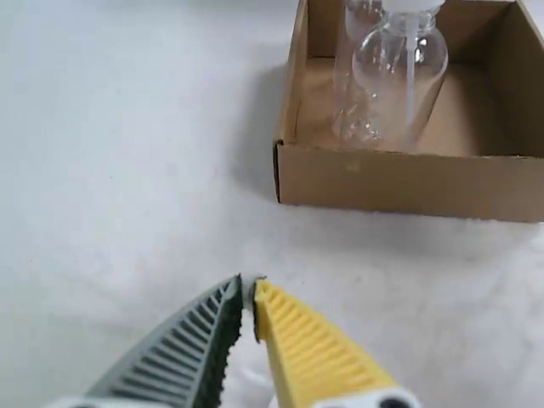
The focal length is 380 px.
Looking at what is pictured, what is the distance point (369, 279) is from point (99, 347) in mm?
152

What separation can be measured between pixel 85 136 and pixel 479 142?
30.0cm

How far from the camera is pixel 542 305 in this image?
208 mm

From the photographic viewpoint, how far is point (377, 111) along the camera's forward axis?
26.4cm

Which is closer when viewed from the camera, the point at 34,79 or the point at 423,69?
the point at 423,69

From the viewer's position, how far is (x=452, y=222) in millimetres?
240

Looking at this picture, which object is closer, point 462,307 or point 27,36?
point 462,307

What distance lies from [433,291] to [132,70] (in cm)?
30.2

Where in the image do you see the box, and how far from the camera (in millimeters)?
(408, 183), 226 millimeters

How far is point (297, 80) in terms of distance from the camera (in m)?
0.28

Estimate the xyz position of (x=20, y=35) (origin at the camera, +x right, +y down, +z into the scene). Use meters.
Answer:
(-0.253, -0.172, 0.385)

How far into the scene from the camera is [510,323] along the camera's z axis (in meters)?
0.20

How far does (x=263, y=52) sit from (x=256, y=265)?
21.5cm

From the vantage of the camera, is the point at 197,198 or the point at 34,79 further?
the point at 34,79

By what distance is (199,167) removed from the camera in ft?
0.90

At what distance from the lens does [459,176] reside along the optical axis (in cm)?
21.6

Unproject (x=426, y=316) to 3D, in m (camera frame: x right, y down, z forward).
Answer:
(0.083, 0.059, 0.207)

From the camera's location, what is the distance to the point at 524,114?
0.27 meters
